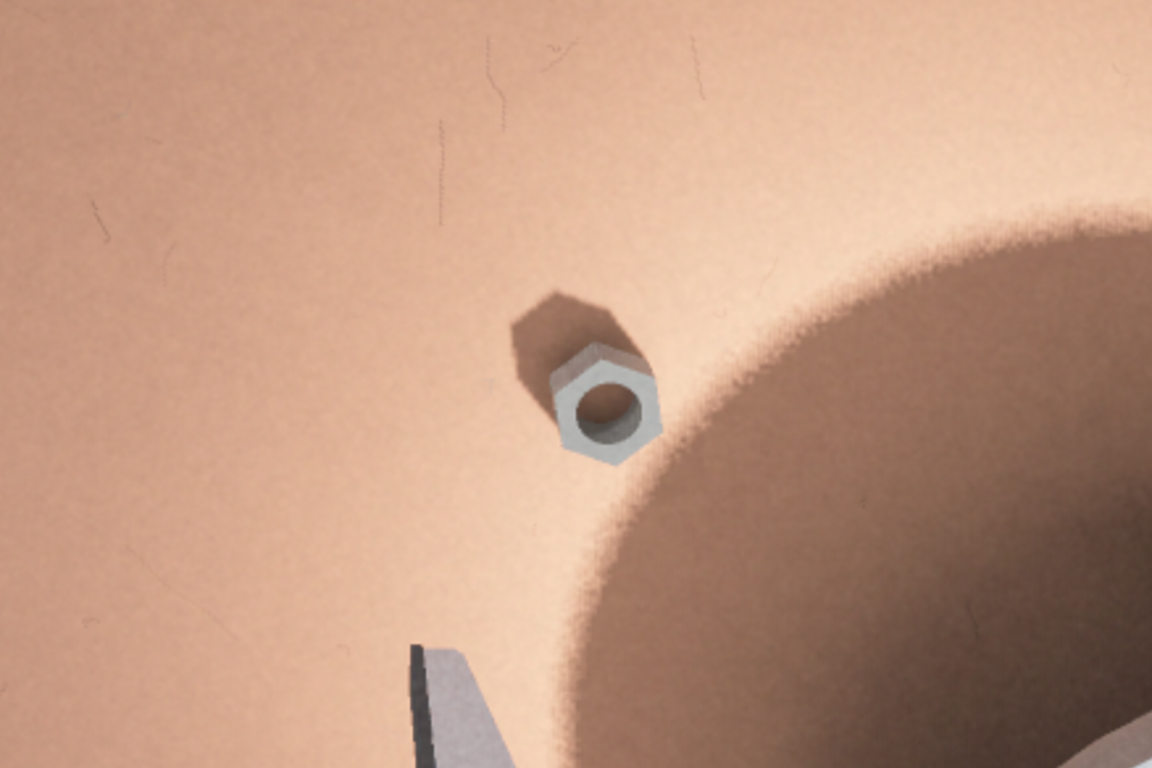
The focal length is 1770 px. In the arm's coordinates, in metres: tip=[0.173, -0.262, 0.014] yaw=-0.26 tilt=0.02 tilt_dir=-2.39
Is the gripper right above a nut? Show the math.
Nut: at (622, 430)
Spot straight below the gripper: (250, 290)
Error right in the image ≈ 0.048 m
Error up in the image ≈ -0.017 m
Image right, in the arm's axes = (cos(yaw), sin(yaw)) = (cos(-0.26), sin(-0.26)) = (0.966, -0.257)
Image up, in the arm's axes = (-sin(yaw), cos(yaw)) = (0.257, 0.966)
Move = error right × image right + error up × image up = 0.048 × (0.966, -0.257) + (-0.017) × (0.257, 0.966) = (0.042, -0.029) m
New position = tip + move = (0.173, -0.262) + (0.042, -0.029) = (0.215, -0.291) m
Distance to move = √(0.042² + (-0.029)²) = 0.051 m
Lined up (within 0.02 m)? 0.051 ≥ 0.02, so no
